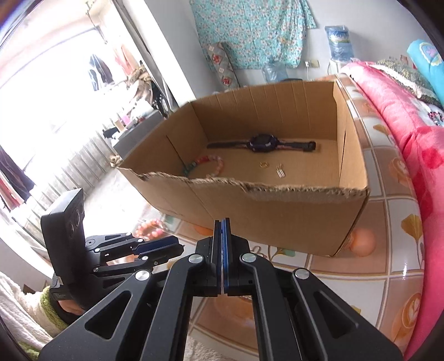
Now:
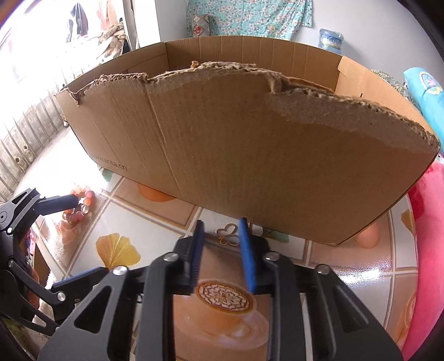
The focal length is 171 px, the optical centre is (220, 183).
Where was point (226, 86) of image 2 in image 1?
[225, 189]
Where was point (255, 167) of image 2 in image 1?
[254, 218]
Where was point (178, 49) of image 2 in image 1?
[202, 105]
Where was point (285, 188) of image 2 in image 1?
[274, 226]
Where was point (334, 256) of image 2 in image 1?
[330, 264]
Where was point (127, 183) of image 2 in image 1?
[185, 224]
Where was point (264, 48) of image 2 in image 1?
[269, 93]
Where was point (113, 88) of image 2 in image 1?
[168, 180]
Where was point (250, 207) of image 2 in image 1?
[263, 236]
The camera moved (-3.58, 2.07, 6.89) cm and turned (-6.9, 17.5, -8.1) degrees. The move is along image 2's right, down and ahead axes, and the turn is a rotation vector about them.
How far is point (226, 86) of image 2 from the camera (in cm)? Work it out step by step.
Match in image 1: (225, 189)
Lens distortion: too large to triangulate
Estimated depth ≈ 5.2 cm
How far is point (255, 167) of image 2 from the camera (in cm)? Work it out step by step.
Match in image 1: (254, 218)
Lens distortion: small
Without the rotation = (254, 218) rotated by (6.9, -17.5, 8.1) degrees = (198, 197)
Disparity in x = 198 − 255 = -57 px
Pixels from centre = 198 − 220 = -22 px
Depth = (focal length × move right − pixels from centre × move ahead) / disparity = (171 × (-3.58) − (-22) × 6.89) / (-57) = (-612.18 − (-151.58)) / (-57) = -460.6 / (-57) = 8.1 cm
